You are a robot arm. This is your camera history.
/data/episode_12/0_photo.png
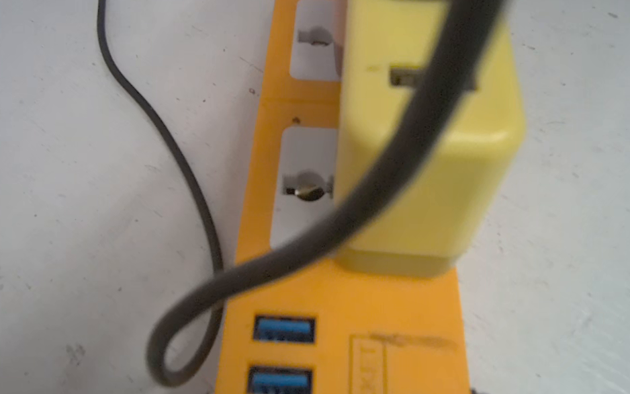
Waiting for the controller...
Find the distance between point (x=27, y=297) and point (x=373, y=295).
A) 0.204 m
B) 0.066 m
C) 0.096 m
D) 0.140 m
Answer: C) 0.096 m
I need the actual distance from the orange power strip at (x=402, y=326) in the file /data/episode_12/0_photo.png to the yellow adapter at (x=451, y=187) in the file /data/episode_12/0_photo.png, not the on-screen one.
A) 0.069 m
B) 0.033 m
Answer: B) 0.033 m
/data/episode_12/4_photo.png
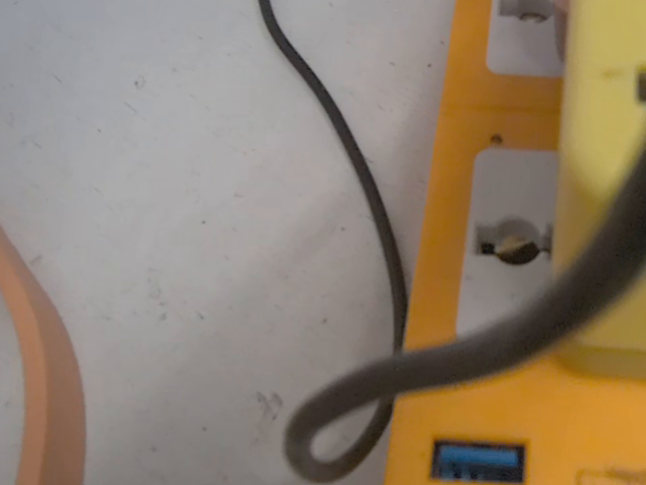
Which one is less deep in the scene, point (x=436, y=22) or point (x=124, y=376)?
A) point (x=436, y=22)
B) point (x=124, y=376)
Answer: B) point (x=124, y=376)
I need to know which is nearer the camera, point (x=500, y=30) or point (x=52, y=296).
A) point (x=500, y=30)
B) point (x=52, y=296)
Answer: A) point (x=500, y=30)
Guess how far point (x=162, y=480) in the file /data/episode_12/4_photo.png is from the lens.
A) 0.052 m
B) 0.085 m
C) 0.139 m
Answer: C) 0.139 m
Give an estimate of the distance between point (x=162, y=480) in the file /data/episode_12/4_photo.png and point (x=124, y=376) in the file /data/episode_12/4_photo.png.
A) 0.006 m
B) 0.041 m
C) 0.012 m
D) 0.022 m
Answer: D) 0.022 m
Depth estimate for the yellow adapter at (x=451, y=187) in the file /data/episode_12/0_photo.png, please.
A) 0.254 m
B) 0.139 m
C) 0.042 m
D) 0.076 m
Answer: D) 0.076 m
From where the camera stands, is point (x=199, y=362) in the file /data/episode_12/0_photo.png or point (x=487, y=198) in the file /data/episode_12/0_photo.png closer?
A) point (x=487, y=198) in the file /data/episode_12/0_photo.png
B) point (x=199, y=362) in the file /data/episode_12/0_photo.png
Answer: A) point (x=487, y=198) in the file /data/episode_12/0_photo.png
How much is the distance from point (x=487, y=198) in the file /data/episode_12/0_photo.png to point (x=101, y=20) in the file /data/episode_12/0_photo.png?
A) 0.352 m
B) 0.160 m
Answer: B) 0.160 m
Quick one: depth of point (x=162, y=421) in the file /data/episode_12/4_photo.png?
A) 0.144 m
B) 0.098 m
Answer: A) 0.144 m
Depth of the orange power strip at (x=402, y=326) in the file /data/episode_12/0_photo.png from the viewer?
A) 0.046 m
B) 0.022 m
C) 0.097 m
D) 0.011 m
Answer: C) 0.097 m
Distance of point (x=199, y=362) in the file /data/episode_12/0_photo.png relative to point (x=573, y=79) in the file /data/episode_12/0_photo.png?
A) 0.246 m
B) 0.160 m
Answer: B) 0.160 m
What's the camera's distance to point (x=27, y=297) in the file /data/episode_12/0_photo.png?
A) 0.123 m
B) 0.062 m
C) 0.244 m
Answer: A) 0.123 m
